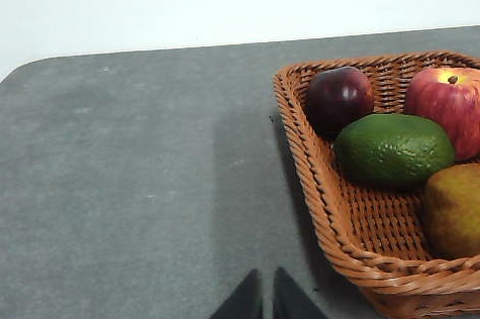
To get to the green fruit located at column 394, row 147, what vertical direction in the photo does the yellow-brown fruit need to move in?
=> up
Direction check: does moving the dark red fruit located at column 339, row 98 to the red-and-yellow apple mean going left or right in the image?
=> right
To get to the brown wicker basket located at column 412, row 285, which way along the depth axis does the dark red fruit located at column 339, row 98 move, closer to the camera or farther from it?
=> closer
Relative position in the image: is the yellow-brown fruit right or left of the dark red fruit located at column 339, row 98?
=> right
